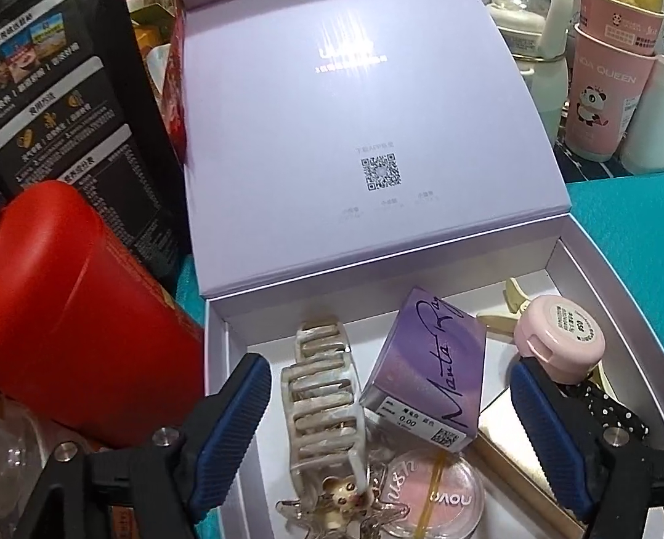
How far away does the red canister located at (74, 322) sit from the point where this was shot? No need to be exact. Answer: ~12 cm.
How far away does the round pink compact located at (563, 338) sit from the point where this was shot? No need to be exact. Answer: ~15 cm.
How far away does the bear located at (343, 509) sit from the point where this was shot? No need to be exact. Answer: ~14 cm.
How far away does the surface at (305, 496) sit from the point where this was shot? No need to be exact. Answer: ~12 cm.
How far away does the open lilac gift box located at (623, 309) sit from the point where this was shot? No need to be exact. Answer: ~16 cm.
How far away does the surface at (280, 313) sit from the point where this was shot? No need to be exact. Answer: ~22 cm.
